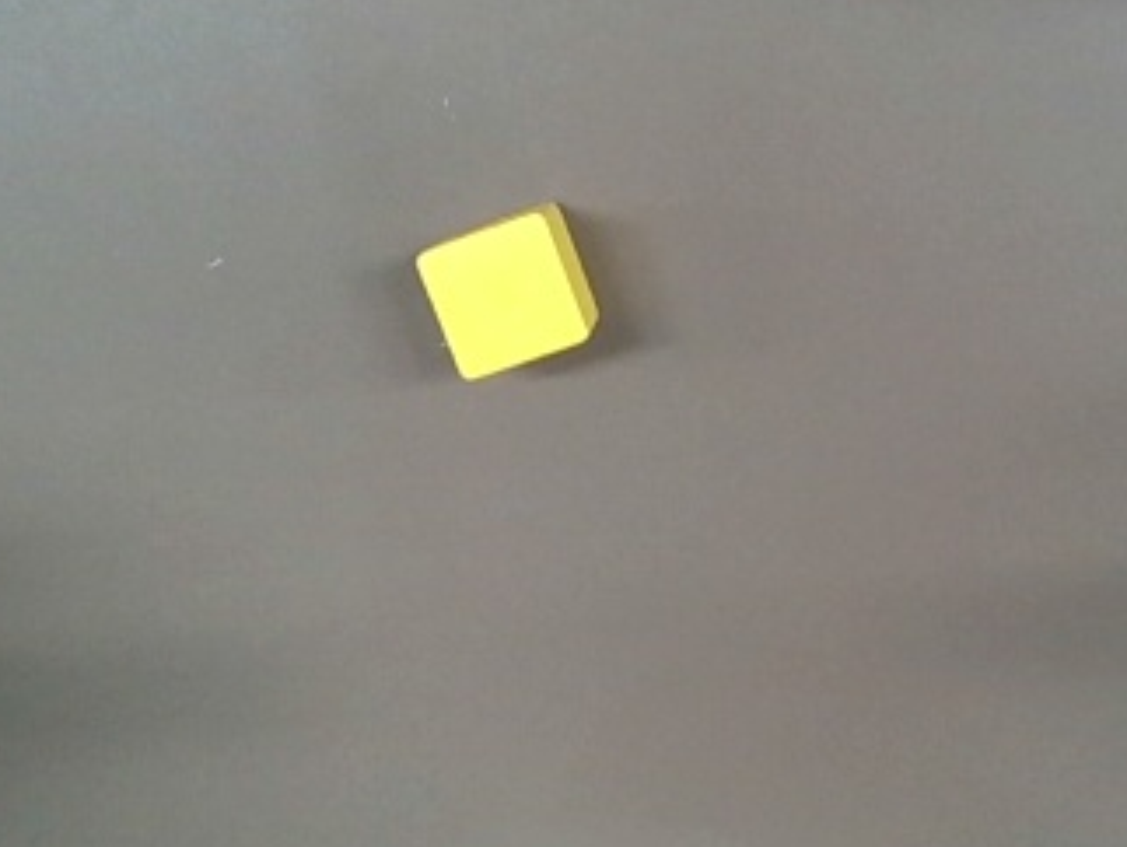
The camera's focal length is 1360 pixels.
To grasp the block, the gripper must open about 0.057 metres.
